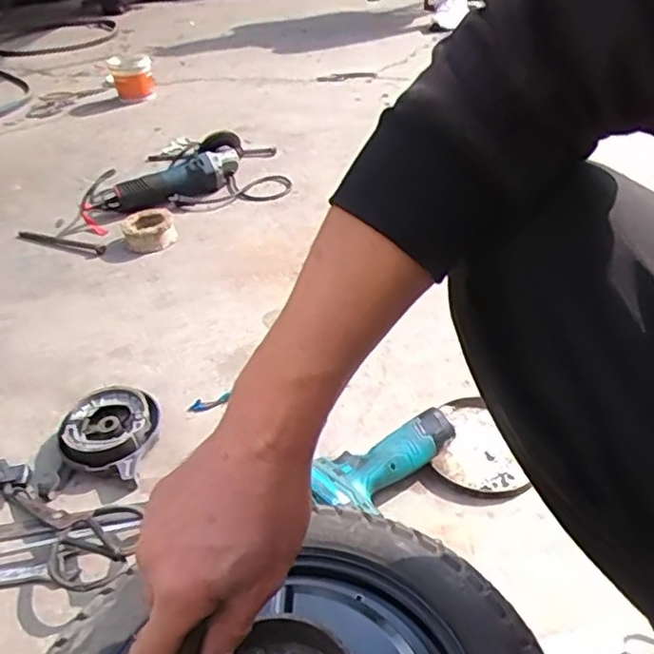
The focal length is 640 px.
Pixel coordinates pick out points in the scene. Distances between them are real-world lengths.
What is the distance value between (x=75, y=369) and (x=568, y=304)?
0.752 m

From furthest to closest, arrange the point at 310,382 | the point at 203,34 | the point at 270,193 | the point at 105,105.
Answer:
1. the point at 203,34
2. the point at 105,105
3. the point at 270,193
4. the point at 310,382

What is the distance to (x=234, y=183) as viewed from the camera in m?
1.336

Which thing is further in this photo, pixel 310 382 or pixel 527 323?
pixel 527 323

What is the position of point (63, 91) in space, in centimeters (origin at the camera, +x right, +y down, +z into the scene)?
(-71.8, -64.1, 175.0)

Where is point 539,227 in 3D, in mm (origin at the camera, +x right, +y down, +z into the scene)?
(111, -52, 336)

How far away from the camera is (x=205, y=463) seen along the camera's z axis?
326mm

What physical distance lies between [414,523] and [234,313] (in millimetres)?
455

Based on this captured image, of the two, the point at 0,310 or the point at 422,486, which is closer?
the point at 422,486

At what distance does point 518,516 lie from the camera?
2.281ft

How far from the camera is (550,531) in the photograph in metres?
0.671

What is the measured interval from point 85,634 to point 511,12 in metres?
0.478

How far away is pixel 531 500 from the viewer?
70.4cm

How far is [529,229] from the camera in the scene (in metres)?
0.336

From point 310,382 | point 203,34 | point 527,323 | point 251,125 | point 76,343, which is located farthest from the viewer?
point 203,34

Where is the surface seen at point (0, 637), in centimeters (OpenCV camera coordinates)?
(-31.5, 30.0, 62.1)

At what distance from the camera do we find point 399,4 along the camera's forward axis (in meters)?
2.601

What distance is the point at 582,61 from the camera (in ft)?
0.881

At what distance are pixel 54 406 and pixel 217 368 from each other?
220 mm

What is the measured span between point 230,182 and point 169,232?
0.229 metres

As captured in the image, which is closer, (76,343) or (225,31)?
(76,343)

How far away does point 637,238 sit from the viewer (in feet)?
1.082

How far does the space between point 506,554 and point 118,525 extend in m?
0.416
